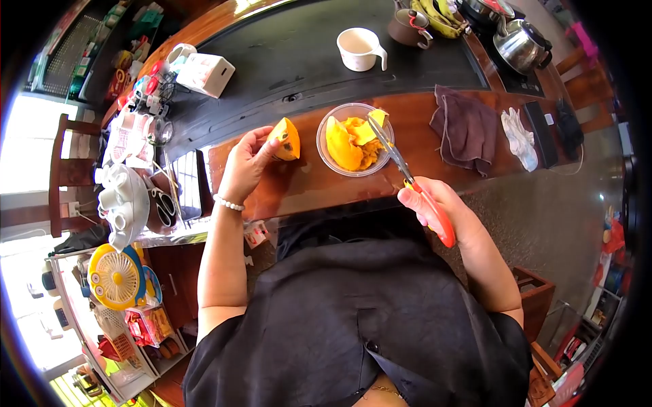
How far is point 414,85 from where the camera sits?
0.332 meters

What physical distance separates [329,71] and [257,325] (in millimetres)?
462

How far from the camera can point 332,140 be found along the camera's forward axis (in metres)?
0.312

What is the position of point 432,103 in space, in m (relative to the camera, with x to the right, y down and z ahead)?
(0.212, -0.195, 0.313)

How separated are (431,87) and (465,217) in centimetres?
27.6

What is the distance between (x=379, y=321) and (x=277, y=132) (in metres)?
0.310

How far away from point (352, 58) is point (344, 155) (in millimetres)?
187

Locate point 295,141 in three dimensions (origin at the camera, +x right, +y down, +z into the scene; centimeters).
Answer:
(-4.1, -11.5, 34.8)

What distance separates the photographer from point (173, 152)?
45.1 cm

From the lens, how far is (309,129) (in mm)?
363

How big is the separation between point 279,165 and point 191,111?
31.1 cm

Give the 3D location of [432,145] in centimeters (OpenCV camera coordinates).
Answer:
(20.2, -11.1, 32.1)

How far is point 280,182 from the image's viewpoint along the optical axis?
439 millimetres

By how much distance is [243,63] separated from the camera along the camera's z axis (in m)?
0.402

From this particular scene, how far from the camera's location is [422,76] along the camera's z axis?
333 mm

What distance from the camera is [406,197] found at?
23.5 cm

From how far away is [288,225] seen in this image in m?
0.547

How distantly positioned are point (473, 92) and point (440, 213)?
315 mm
